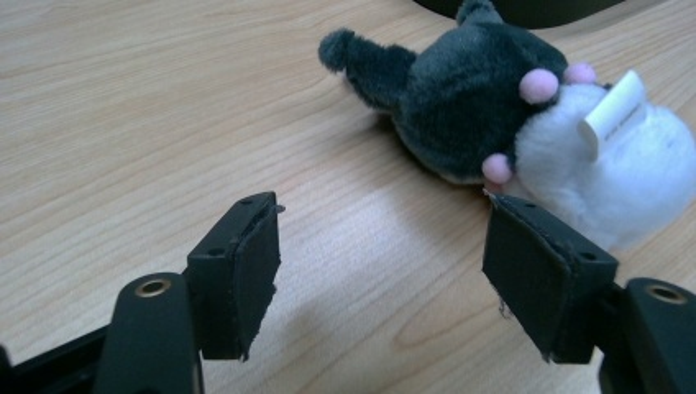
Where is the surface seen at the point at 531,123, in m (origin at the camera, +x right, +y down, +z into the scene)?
(0.061, -0.025, 0.118)

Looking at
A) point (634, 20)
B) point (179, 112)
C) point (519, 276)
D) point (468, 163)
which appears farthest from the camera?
point (634, 20)

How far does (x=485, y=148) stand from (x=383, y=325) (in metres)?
0.072

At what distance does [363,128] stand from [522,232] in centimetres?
10.5

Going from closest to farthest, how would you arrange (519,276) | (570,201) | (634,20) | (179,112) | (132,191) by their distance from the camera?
(519,276) → (570,201) → (132,191) → (179,112) → (634,20)

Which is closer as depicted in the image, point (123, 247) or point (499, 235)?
point (499, 235)

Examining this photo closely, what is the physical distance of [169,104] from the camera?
0.182 metres

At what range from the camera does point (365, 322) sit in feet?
0.402

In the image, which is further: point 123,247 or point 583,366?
point 123,247

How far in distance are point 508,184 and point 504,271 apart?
4.9 cm

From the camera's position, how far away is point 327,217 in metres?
0.145

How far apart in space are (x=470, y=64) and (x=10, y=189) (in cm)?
19.4

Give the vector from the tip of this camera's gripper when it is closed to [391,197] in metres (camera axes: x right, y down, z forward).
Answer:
(0.009, -0.007, 0.037)

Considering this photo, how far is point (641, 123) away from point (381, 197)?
0.088m

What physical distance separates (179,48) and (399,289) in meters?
0.188

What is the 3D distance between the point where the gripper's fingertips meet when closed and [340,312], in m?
0.037

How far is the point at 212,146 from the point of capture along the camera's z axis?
0.542 ft

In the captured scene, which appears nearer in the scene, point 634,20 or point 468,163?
point 468,163

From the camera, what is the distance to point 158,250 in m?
0.136

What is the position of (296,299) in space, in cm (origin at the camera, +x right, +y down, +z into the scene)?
(-1.8, 3.6, 12.7)

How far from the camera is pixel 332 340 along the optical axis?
119mm

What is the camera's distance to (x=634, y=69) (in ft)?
0.651

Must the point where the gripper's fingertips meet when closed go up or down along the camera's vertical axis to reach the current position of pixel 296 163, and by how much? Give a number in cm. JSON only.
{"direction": "up", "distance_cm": 2.3}

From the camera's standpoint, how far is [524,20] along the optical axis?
216 mm

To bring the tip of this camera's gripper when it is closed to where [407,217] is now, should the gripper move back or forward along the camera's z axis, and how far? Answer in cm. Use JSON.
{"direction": "forward", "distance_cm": 3.2}

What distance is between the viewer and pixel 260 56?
20.5cm

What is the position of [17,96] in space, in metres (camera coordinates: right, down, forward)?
(-0.173, -0.053, 0.185)
